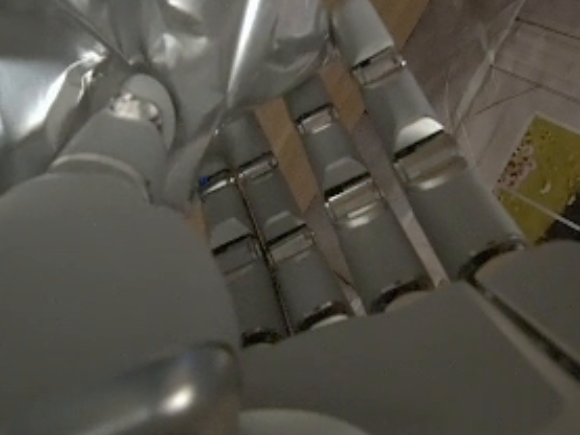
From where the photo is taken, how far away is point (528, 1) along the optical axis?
0.499 metres

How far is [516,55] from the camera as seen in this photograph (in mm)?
500

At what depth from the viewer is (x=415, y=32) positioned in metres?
0.558

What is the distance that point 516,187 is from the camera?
1.648 feet

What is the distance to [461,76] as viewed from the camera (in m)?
0.527

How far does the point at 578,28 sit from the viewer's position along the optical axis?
472 millimetres

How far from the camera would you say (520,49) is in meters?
0.498
